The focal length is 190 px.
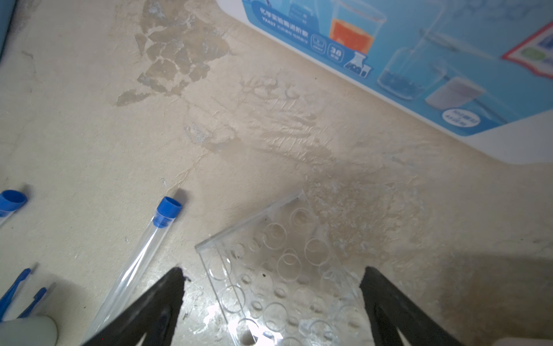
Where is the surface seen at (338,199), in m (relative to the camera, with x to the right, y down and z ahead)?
(0.050, 0.021, 0.151)

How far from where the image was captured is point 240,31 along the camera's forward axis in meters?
0.18

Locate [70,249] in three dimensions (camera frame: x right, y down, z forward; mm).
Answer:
(-173, 63, 166)

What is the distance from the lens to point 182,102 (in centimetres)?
17.7

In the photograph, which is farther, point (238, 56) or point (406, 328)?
point (238, 56)

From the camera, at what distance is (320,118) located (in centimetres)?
16.2

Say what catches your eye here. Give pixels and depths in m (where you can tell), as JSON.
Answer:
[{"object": "blue printed label", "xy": [419, 68], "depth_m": 0.106}, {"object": "white bin", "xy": [526, 150]}, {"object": "tabletop", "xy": [209, 156], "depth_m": 0.166}]

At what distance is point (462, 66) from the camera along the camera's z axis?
0.302 feet

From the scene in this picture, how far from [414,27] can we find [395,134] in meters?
0.08

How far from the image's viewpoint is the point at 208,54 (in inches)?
7.14

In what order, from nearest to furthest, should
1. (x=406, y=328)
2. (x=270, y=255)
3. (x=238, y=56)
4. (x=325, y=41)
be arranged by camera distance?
(x=406, y=328) < (x=325, y=41) < (x=270, y=255) < (x=238, y=56)

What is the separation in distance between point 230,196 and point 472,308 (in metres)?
0.18

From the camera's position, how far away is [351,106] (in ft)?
0.53

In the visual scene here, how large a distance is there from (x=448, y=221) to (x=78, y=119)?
325 millimetres

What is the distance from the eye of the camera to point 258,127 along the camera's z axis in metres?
0.17

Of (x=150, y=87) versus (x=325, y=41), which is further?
(x=150, y=87)

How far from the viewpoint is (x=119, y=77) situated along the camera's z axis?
18.7 cm

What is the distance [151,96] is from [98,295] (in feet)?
0.54
